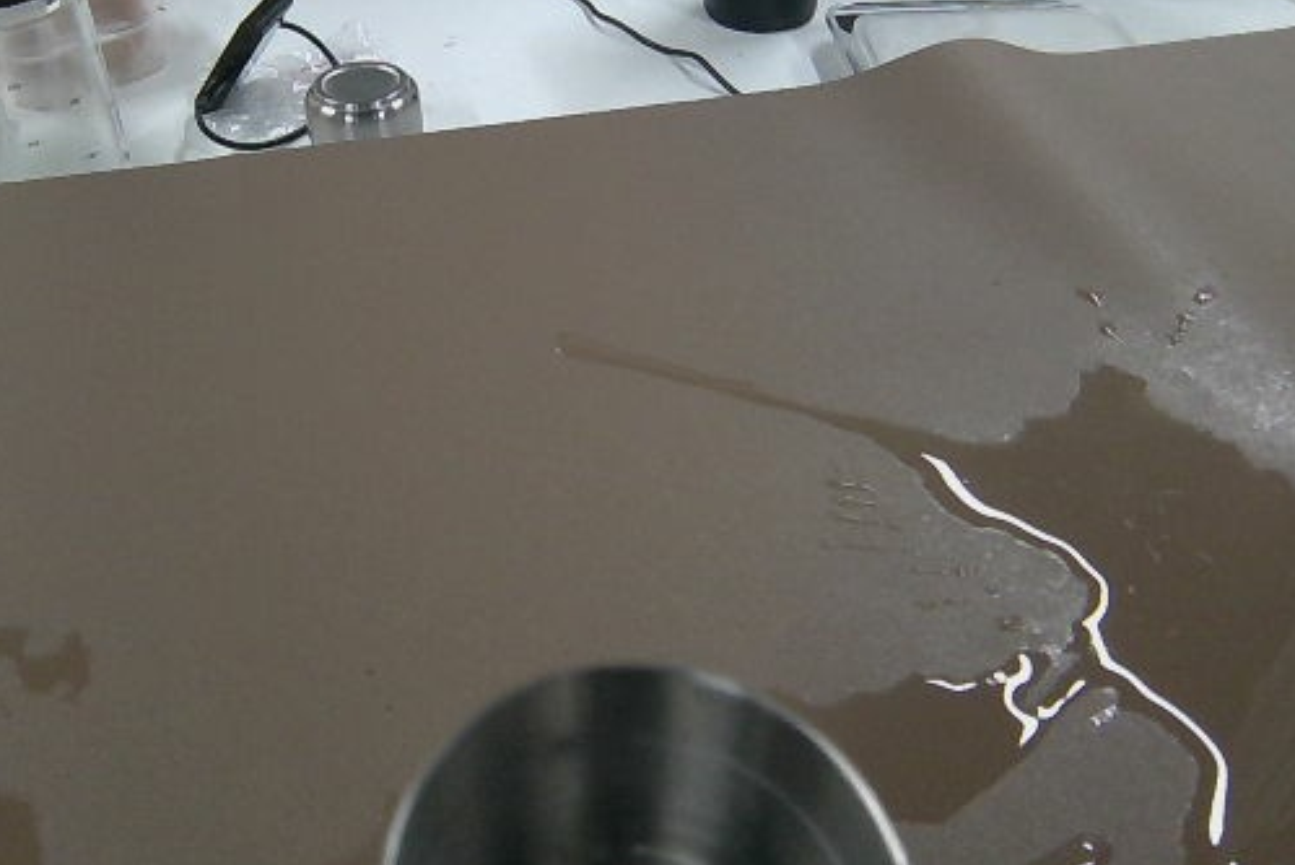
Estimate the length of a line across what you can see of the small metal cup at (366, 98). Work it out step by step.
Actual size ≈ 5.3 cm
Opposite edges: (308, 106), (416, 93)
Apparent size = √((416 − 308)² + (106 − 93)²) = 109 px
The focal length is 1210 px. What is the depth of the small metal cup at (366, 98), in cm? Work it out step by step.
Distance from the camera = focal length × actual size / apparent size = 1210 × 5.3 / 109 = 58.8 cm
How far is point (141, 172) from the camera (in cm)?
43.5
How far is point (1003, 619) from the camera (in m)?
0.268
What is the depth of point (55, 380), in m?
0.345
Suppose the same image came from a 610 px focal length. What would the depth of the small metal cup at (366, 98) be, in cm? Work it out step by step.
Distance from the camera = focal length × actual size / apparent size = 610 × 5.3 / 109 = 29.7 cm
